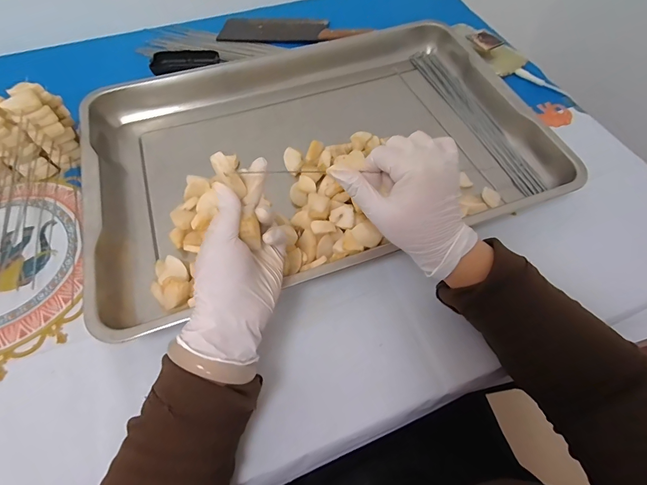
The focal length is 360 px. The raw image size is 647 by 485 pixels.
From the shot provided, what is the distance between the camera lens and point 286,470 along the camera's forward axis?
0.334 meters

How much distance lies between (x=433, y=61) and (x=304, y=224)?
0.402 meters

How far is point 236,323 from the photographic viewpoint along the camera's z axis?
287 mm

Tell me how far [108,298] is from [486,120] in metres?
0.547

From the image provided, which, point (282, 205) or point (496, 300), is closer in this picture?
point (496, 300)

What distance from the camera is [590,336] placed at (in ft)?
1.052

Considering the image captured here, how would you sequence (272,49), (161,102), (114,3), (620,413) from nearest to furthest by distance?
(620,413)
(161,102)
(272,49)
(114,3)

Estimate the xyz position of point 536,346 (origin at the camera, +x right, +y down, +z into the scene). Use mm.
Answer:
(196, 96, 328)

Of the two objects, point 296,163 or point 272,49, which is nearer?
point 296,163

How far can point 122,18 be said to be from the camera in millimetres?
778

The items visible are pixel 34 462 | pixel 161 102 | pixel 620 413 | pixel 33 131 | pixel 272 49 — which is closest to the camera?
pixel 620 413

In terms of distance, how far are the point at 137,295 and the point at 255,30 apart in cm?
55.5

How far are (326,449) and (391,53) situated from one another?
0.624m

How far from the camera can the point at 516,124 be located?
50.4cm

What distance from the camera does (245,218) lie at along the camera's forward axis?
320mm

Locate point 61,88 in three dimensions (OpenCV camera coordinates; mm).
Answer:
(-442, -259, 621)

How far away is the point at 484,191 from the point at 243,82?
1.334ft

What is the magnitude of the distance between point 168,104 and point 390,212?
43.4 cm

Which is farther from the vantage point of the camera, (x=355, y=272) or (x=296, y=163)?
(x=296, y=163)

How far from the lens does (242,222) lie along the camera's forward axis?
31.7 cm

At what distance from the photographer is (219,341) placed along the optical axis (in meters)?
0.283

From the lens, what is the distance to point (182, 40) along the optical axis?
0.684m

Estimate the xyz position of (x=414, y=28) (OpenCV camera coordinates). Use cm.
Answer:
(15.8, -37.0, 61.8)
